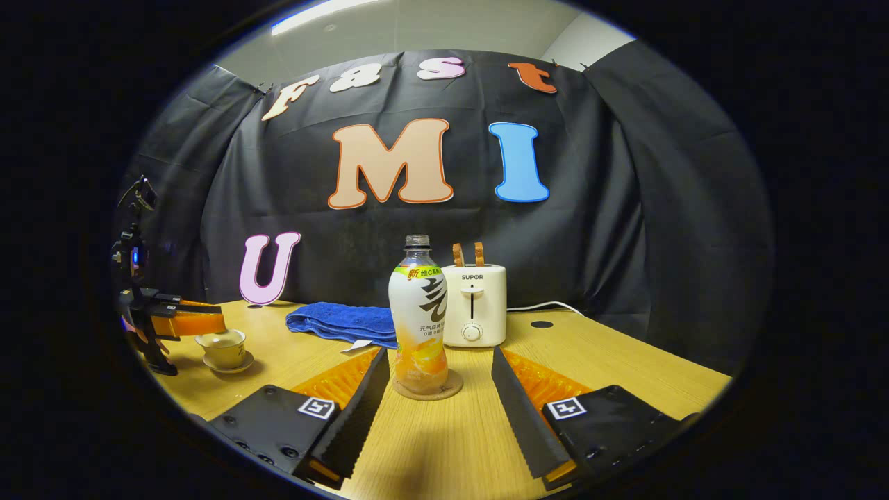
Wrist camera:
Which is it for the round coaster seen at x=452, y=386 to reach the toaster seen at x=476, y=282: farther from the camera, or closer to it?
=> farther
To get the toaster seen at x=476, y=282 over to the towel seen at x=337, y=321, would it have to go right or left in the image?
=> left
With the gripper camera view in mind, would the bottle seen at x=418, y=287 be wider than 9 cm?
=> no
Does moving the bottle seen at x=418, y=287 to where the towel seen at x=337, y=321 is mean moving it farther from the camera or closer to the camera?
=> farther
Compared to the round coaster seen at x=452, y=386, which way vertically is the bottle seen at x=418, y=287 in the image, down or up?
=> up
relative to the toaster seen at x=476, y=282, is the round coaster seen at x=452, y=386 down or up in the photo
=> down
